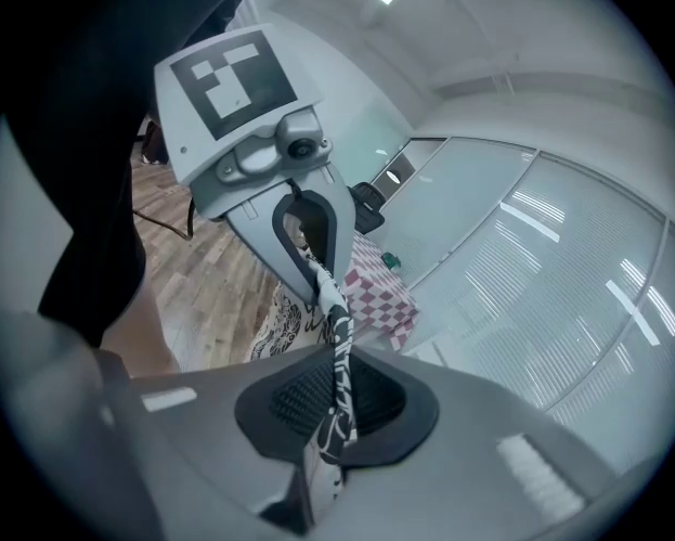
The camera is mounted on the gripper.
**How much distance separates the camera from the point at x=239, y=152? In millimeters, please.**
72 mm

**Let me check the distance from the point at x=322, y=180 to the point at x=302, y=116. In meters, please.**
0.05 m

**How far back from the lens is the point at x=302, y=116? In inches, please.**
3 in

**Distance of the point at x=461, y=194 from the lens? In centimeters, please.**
108 cm

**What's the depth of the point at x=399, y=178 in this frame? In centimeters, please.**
217 cm

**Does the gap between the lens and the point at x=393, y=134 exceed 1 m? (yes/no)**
yes

